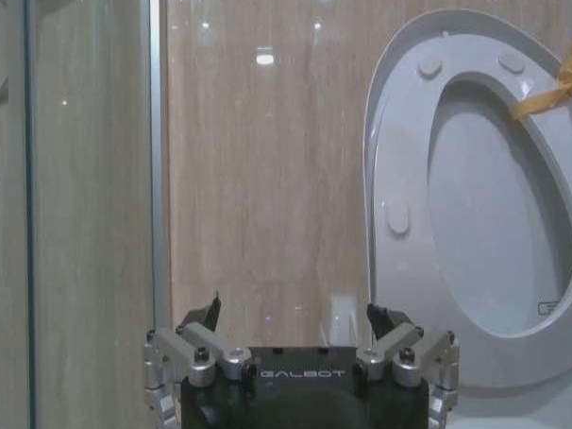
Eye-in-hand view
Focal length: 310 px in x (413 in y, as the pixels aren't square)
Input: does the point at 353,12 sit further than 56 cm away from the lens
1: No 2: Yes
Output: 2
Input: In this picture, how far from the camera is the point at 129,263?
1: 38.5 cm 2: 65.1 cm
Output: 2
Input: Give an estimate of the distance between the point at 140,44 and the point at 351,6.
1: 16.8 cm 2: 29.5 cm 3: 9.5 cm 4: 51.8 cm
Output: 4
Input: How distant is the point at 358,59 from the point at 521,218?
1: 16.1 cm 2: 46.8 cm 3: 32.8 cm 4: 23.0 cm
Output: 2
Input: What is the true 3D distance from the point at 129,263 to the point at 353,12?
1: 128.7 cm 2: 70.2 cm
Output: 2
